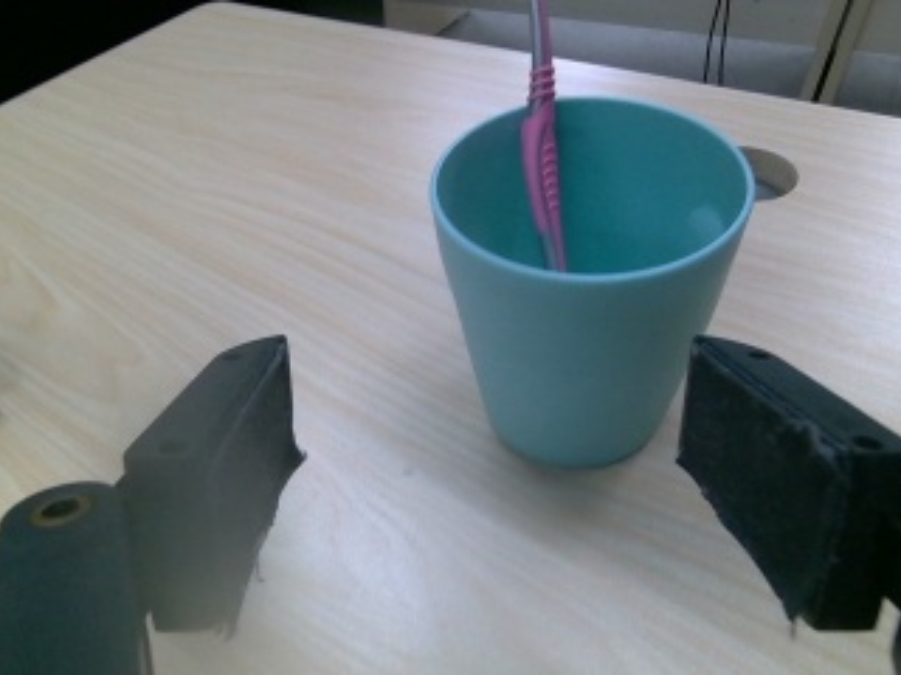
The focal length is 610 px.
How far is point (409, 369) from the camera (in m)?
0.261
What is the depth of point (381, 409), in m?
0.249
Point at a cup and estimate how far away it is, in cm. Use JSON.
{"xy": [587, 319], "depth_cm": 15.1}
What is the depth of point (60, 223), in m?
0.377
